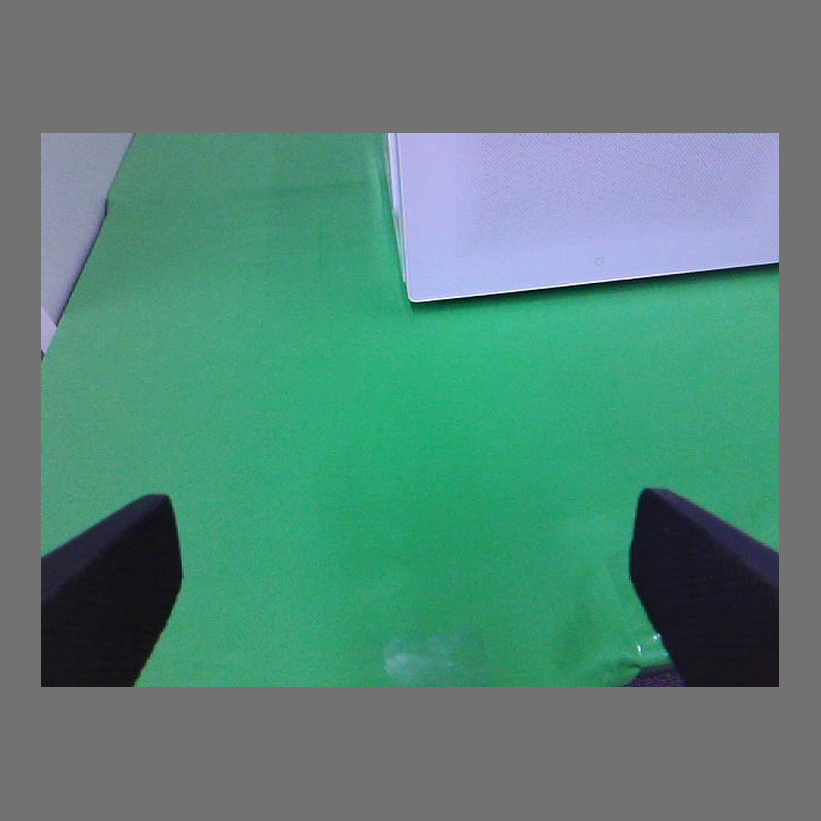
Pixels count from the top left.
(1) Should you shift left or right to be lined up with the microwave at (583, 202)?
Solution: Right!
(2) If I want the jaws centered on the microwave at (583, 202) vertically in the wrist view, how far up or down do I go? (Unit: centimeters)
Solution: A correction of 4.4 centimetres up.
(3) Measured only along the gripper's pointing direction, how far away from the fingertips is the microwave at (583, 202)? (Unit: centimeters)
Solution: Estimated 41.4 centimetres.
